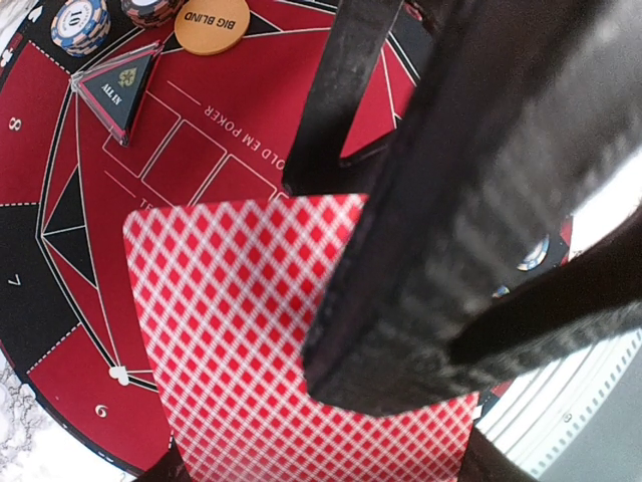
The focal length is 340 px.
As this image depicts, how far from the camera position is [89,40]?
0.15 metres

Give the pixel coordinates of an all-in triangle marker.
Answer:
[121, 89]

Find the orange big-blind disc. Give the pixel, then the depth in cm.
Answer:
[212,24], 17.0 cm

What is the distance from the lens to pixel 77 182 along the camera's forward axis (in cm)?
17.7

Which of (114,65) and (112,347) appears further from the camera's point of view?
(112,347)

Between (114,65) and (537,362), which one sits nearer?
(537,362)

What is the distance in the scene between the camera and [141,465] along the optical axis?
0.678 ft

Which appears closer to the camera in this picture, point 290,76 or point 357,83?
point 357,83

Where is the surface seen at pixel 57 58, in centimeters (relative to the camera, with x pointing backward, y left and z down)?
(-16.2, 19.2, -13.4)

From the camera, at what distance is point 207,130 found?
0.18 metres

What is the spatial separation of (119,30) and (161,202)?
0.13 metres

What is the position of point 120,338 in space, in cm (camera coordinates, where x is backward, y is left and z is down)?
(-19.3, 13.8, 6.1)

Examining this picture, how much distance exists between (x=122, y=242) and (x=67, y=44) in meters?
0.14

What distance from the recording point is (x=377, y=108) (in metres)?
0.19

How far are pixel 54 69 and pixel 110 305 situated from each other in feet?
0.57

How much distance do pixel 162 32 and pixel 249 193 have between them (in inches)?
4.92

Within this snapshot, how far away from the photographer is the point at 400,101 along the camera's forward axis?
192 millimetres

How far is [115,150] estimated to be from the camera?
17.8 centimetres

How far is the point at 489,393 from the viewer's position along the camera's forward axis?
225mm
